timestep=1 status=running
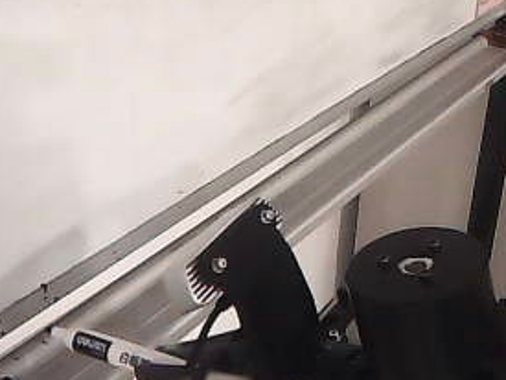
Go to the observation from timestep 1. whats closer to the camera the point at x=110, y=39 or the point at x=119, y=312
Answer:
point at x=110, y=39
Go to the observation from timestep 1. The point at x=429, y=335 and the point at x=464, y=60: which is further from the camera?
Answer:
point at x=464, y=60
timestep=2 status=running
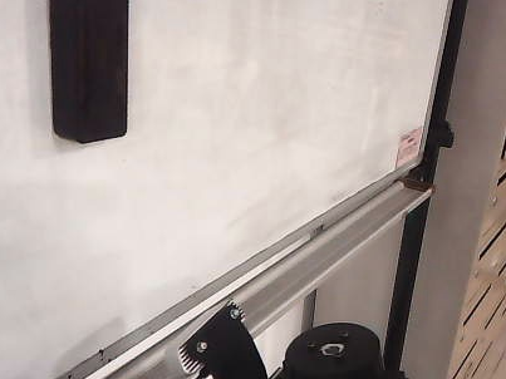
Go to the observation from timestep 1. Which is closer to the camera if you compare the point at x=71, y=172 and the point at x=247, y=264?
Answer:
point at x=247, y=264
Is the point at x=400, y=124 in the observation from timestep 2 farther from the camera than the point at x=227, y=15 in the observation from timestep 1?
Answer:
yes
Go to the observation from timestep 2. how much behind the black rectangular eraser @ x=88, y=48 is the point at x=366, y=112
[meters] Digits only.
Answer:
0.493
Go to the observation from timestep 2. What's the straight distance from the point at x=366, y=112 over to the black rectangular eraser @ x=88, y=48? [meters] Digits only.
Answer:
0.573
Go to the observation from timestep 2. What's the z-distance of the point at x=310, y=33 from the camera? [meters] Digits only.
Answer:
0.682
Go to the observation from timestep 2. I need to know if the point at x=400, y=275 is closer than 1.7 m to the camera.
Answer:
yes
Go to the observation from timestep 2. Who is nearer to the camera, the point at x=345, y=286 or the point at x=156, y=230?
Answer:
point at x=156, y=230
